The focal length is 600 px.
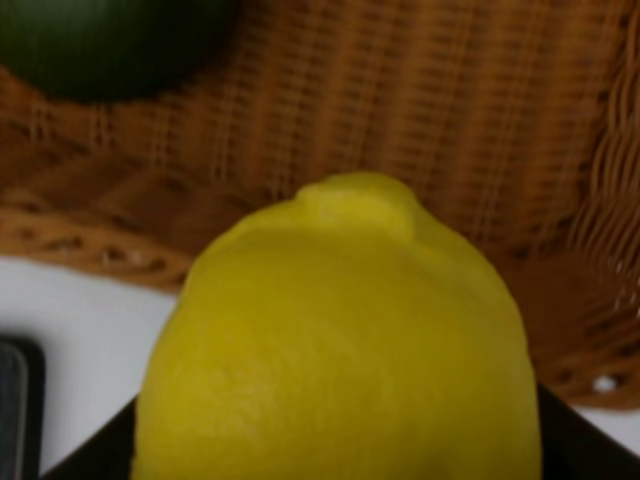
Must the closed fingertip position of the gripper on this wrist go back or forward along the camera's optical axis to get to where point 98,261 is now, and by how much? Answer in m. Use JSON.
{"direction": "forward", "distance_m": 0.058}

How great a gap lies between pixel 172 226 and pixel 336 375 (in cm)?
12.9

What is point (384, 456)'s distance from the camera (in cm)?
7.3

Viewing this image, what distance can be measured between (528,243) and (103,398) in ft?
0.58

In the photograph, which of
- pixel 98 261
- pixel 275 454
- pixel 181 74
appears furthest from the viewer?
pixel 181 74

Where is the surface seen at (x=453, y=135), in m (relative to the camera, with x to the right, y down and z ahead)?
(0.051, -0.041, 0.227)

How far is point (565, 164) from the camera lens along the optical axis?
0.23 m

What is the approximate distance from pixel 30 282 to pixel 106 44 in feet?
0.35

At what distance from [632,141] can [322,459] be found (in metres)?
0.19

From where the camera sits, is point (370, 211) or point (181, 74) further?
point (181, 74)

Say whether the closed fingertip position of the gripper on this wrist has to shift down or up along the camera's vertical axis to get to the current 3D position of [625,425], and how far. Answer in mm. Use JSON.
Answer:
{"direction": "down", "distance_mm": 38}

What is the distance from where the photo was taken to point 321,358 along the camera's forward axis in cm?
7.4

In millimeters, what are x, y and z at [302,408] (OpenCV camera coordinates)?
(-2, 20, 73)

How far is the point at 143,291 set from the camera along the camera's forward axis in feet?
0.80

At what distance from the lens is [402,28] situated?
0.23 m

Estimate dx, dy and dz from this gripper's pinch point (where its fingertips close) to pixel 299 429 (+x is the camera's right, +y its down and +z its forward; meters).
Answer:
(-0.007, -0.009, -0.048)

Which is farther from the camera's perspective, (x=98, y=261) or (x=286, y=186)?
(x=286, y=186)

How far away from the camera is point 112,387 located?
9.62 inches

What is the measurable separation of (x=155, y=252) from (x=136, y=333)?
3.12 inches

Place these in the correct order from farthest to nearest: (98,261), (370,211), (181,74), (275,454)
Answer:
(181,74) → (98,261) → (370,211) → (275,454)

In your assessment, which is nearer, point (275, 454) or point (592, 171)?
point (275, 454)

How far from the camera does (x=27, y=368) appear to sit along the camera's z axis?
0.780 feet

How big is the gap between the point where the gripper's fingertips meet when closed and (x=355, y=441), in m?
0.05

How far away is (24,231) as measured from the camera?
179 mm

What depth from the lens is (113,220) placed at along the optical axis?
0.18 m

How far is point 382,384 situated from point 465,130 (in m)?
0.17

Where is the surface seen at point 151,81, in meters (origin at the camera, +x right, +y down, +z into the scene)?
(-0.058, -0.057, 0.212)
